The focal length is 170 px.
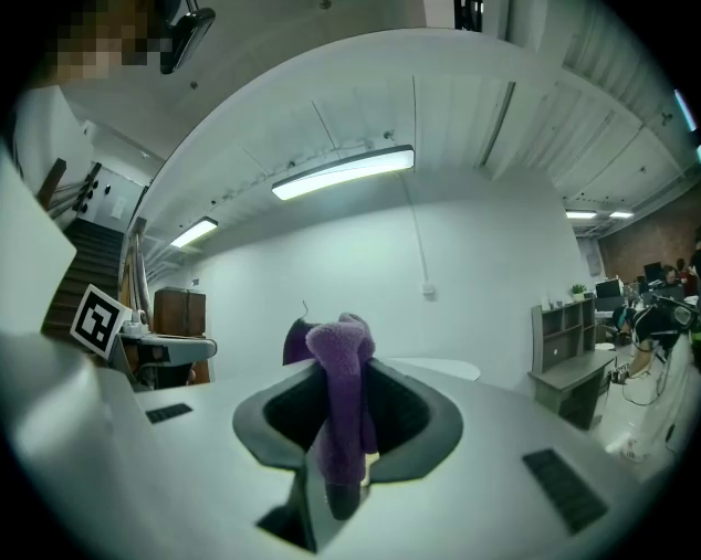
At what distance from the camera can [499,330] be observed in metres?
1.13

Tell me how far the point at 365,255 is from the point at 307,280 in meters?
0.66

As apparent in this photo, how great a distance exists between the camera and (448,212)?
1420mm

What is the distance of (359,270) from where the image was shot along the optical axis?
1599 millimetres

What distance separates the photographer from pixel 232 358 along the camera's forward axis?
76.96 inches

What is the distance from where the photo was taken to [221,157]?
1101 mm

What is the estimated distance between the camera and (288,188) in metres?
1.26

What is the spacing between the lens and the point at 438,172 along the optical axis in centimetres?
150.0

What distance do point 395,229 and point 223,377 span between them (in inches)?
122.56

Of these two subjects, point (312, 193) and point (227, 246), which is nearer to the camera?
point (312, 193)

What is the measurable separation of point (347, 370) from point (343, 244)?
5.463ft

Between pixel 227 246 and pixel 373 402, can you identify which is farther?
pixel 227 246

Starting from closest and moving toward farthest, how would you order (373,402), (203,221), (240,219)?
1. (373,402)
2. (203,221)
3. (240,219)

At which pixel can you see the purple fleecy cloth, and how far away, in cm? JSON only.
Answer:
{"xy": [337, 379], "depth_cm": 8.1}

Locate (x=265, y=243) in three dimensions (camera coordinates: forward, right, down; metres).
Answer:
(2.047, -1.121, -0.484)

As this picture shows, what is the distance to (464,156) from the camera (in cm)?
128.5

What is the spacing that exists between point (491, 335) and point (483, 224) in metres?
1.01

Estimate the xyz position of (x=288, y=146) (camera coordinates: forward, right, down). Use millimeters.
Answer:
(1175, -544, -1171)
